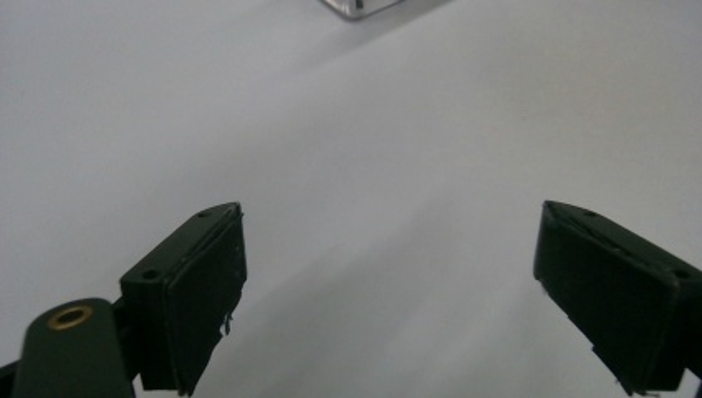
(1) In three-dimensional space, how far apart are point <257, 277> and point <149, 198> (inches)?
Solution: 2.3 inches
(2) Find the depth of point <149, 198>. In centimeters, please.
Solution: 14.8 centimeters
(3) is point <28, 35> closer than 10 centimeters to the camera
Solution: no
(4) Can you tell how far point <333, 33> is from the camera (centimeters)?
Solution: 21.3 centimeters
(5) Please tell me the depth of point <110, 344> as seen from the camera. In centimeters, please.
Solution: 5.5 centimeters
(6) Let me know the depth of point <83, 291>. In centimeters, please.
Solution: 12.7 centimeters
